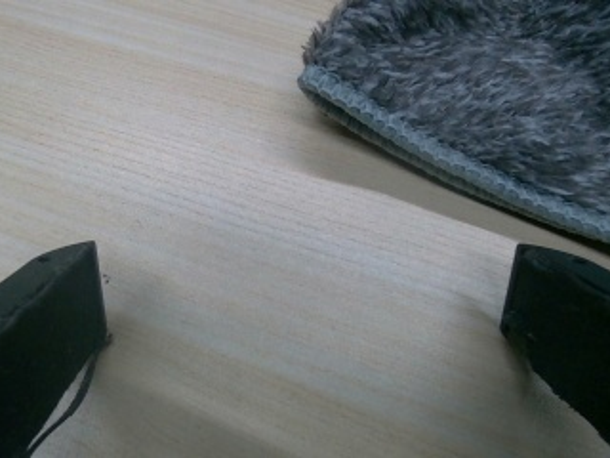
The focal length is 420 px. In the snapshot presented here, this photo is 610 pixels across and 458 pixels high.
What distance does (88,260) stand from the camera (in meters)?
0.072

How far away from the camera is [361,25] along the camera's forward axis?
0.109 m

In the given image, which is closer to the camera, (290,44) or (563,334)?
(563,334)

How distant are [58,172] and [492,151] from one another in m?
0.116

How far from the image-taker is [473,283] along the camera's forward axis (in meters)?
0.106

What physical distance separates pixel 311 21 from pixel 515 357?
0.122 m

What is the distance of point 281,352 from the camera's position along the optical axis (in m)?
0.094

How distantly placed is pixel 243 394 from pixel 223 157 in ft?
0.209

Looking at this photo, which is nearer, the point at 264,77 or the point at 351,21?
the point at 351,21

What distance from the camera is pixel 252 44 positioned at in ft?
0.457

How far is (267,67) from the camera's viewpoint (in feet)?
0.443

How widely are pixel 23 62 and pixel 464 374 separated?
15.9cm

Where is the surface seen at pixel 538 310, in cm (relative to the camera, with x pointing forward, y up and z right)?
(7.9, -1.5, 4.2)

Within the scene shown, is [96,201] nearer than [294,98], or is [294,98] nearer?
[96,201]

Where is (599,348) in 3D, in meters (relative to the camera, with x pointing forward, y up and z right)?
(0.069, -0.019, 0.046)

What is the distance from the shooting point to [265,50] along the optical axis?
13.8 centimetres

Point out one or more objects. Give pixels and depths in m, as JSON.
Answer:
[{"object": "fuzzy cloth", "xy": [509, 94], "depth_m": 0.111}]

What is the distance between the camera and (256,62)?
0.136 m
